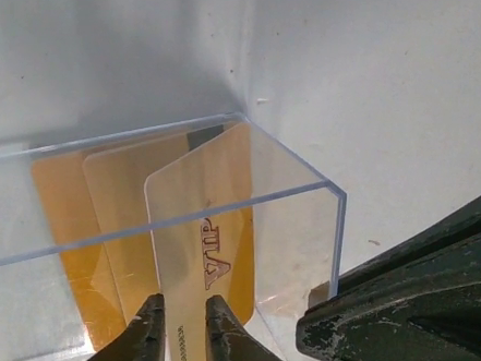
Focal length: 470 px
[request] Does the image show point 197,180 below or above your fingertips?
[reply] Above.
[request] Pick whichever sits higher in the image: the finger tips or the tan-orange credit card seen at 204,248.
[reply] The tan-orange credit card seen at 204,248.
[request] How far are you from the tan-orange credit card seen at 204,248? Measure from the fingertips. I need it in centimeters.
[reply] 2.4 centimeters.
